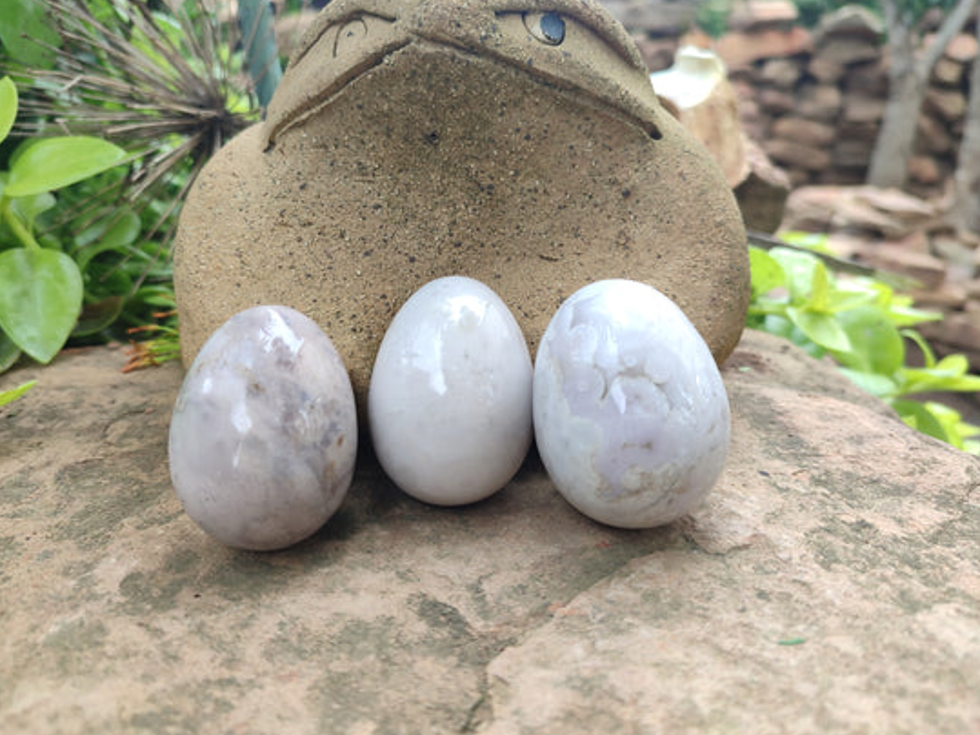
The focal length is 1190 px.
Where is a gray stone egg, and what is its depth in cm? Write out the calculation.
Pixel: (264, 430)
Opposite edges: (251, 548), (277, 306)
Size in the image = sqrt((277 - 251)**2 + (548 - 306)**2) = 243 px
Physical size ~ 6.8 cm
Distance from the camera = focal length * physical size / size in the image = 1190 * 6.8 / 243 = 33.3 cm
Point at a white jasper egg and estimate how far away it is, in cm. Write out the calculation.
Pixel: (628, 406)
Opposite edges: (602, 281), (653, 526)
Size in the image = sqrt((653 - 602)**2 + (526 - 281)**2) = 250 px
Physical size ~ 7.1 cm
Distance from the camera = focal length * physical size / size in the image = 1190 * 7.1 / 250 = 33.8 cm
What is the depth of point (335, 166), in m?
0.407
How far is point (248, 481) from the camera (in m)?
0.328
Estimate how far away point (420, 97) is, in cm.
38.9
